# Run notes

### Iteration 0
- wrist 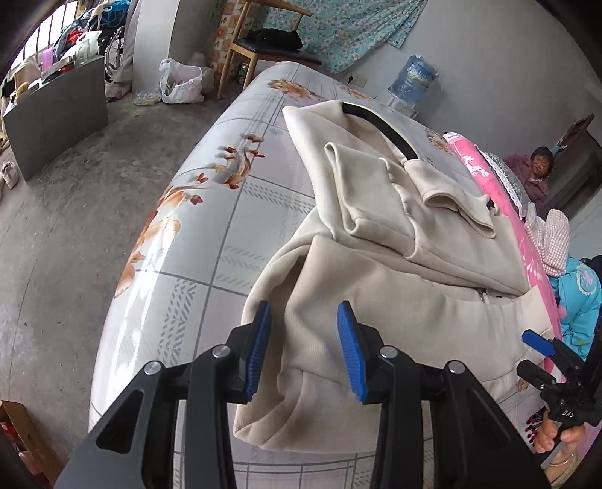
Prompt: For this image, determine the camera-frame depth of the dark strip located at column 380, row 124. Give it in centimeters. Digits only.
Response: 25.2

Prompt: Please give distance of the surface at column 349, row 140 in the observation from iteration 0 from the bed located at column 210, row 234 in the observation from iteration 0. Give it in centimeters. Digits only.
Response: 19.3

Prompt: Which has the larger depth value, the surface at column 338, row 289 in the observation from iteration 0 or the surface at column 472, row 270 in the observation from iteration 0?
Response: surface at column 472, row 270 in the observation from iteration 0


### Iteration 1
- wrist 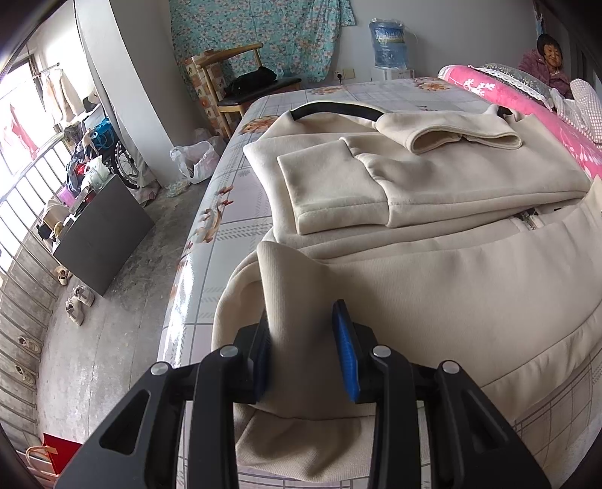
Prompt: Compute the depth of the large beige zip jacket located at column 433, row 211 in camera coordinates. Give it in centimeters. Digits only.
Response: 13.7

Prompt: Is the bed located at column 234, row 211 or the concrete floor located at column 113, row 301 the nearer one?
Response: bed

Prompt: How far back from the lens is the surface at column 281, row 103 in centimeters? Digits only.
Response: 45.1


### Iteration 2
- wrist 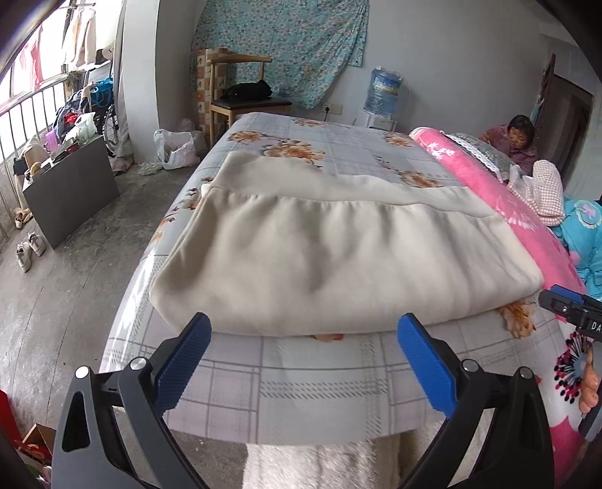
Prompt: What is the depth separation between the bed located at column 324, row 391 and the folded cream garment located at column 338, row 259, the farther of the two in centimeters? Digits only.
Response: 6.6

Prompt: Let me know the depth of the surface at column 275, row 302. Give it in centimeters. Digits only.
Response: 16.7

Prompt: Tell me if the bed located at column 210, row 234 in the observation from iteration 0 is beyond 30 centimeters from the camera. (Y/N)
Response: N

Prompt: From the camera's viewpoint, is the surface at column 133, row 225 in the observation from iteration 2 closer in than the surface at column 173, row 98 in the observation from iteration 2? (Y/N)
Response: Y

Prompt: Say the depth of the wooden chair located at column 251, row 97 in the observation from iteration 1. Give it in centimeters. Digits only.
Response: 91.4

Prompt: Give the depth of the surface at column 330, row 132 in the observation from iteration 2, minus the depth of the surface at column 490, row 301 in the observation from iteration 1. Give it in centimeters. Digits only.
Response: 47.1

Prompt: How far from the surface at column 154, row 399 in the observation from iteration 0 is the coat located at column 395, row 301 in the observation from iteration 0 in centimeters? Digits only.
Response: 14.3

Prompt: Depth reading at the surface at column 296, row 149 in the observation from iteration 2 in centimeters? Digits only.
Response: 43.8

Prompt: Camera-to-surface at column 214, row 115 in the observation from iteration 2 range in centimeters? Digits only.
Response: 120.8

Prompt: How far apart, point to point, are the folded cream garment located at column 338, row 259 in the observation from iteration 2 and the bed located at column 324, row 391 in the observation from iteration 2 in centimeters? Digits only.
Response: 11.7

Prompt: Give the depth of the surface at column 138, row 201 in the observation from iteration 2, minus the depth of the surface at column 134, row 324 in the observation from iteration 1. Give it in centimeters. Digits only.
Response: 25.1

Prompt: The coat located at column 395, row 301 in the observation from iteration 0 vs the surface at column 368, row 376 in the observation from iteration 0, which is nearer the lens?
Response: surface at column 368, row 376 in the observation from iteration 0

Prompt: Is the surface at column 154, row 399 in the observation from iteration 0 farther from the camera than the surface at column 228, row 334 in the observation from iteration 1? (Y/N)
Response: N

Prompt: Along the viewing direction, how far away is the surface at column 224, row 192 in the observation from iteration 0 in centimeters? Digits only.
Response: 15.8

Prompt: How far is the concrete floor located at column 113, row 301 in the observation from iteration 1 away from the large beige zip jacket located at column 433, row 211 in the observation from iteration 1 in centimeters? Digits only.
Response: 129.1

